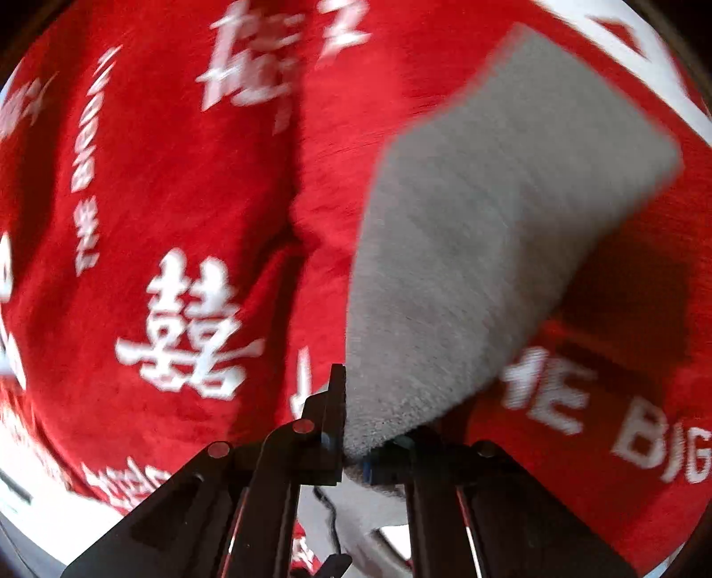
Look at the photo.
Need to know the nearer one: pixel (180,429) or pixel (226,140). -> pixel (226,140)
How much more distant than pixel (329,86) is the red blanket @ (155,200)? Measure in inches. -> 2.5
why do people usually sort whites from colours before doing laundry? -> So dye from the coloured clothes doesn't stain the white ones.
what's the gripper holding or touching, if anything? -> a piece of grey cloth
In three-dimensional space, how far apart are the red blanket @ (155,200) and pixel (287,178)? Measure in inches. -> 6.9
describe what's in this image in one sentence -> A wrist-camera view of black gripper jaws at a piece of grey cloth, over red fabric printed with white Chinese characters and English lettering.
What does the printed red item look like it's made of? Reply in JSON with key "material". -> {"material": "fabric"}
